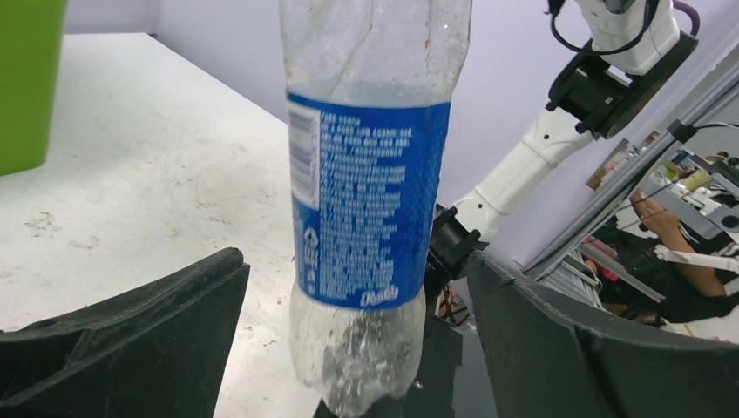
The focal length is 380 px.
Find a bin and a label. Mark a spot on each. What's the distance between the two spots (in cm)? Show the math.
Bin: at (22, 115), depth ≈ 38.4 cm
Label: at (365, 150), depth ≈ 11.5 cm
Gap in the image plane ≈ 36.5 cm
Depth gap = 38.4 - 11.5 = 26.9 cm
Total distance = √(gap in the image plane² + depth gap²) = √(36.5² + 26.9²) = 45.3 cm
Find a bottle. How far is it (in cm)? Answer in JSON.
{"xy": [376, 52], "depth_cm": 10.7}
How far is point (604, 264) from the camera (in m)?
1.260
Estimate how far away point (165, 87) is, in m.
0.701
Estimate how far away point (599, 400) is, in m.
0.064
